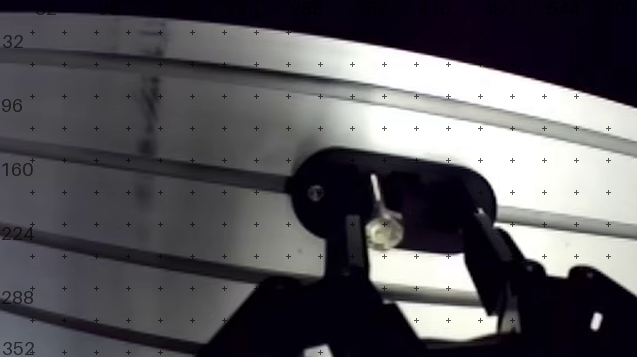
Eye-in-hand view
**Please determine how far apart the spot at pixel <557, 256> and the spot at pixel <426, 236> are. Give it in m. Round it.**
I get 0.09 meters.

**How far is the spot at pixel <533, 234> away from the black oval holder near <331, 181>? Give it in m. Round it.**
My estimate is 0.12 meters.

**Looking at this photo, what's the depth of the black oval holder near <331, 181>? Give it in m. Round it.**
Roughly 0.22 meters.

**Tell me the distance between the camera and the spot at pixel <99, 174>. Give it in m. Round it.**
Maybe 0.23 meters.

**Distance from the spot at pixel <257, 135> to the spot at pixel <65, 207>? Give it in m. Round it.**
Around 0.11 meters.

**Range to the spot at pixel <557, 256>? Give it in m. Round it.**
About 0.25 meters from the camera.

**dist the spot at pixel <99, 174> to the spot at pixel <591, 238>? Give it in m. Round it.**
I'd say 0.28 meters.

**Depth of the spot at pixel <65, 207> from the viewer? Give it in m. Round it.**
Depth: 0.23 meters.

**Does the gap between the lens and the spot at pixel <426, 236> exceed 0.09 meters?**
Yes.

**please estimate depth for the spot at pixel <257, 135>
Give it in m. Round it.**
Its depth is about 0.23 meters.

